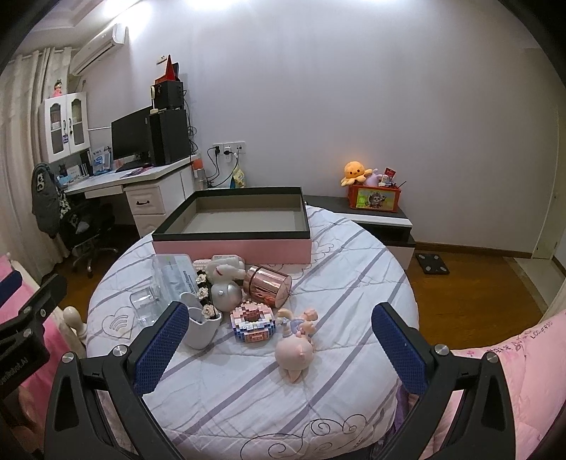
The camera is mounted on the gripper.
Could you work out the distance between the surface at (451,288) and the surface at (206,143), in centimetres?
Approximately 208.6 cm
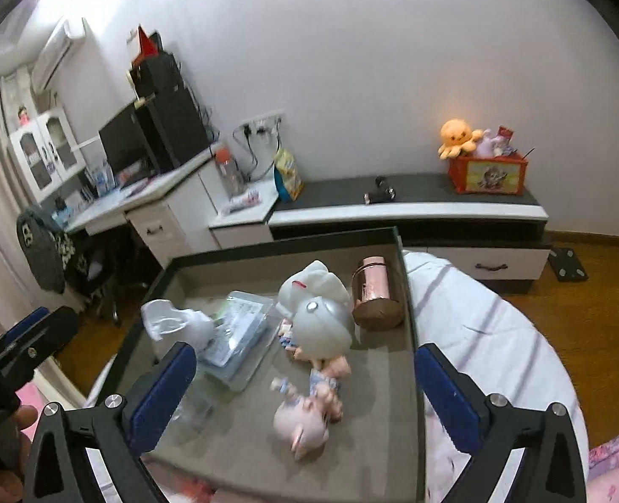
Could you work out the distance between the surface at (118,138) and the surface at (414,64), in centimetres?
Approximately 161.4 cm
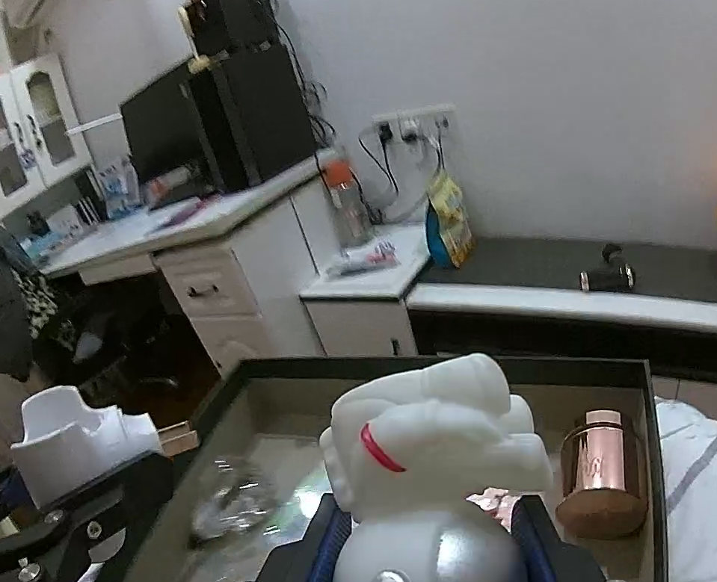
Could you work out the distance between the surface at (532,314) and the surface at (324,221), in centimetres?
Approximately 65.6 cm
